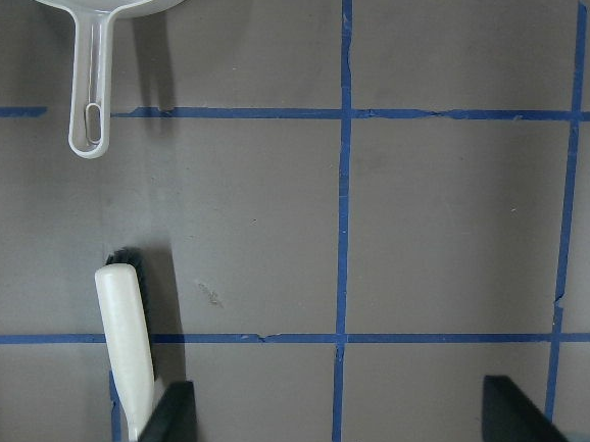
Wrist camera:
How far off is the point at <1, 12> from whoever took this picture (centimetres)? 46.6 centimetres
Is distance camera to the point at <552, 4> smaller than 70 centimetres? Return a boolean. true
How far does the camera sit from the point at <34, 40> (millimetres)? 469 millimetres
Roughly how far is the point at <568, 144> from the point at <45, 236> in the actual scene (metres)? 0.551 metres
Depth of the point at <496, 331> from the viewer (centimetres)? 51.6 centimetres
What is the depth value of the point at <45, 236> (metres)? 0.497 metres
